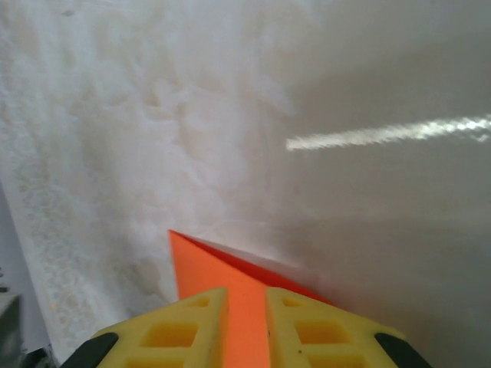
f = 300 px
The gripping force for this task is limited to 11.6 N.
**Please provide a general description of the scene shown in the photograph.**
A pair of yellow gripper fingers with dark parts at their outer sides extends into the bottom of the view. A bright orange object with a pointed corner lies between and behind them, against a pale, mottled surface. A bright streak of reflected light appears on the smoother, greyer area to the right.

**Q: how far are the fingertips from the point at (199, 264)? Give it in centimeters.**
5.0

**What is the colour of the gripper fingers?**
Yellow.

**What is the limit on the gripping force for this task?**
11.6 N.

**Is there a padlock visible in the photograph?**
No, there is not.

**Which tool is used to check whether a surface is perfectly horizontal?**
A spirit level.

